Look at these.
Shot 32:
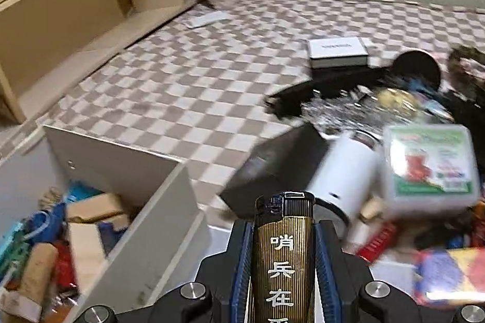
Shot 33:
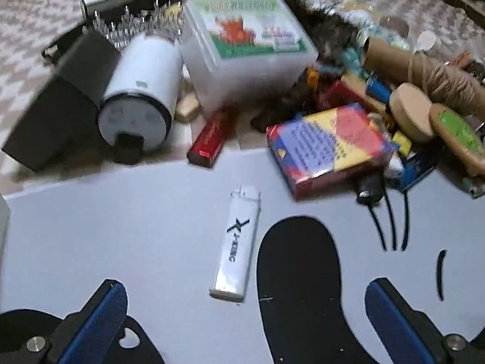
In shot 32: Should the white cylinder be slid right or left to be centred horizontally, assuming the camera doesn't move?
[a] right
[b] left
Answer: [b]
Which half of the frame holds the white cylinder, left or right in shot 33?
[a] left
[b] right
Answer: [a]
